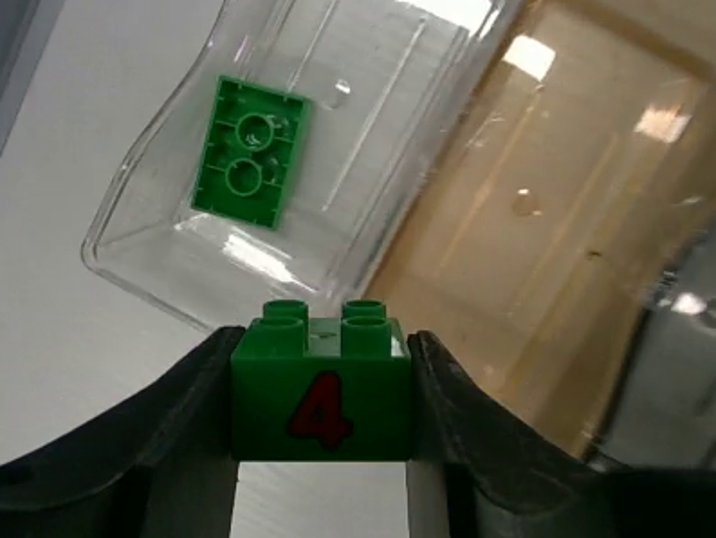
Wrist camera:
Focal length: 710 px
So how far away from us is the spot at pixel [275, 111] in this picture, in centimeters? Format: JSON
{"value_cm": 24.6}
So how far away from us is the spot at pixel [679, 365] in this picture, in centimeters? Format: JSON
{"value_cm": 27.2}
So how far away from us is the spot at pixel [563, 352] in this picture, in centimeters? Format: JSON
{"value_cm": 27.4}
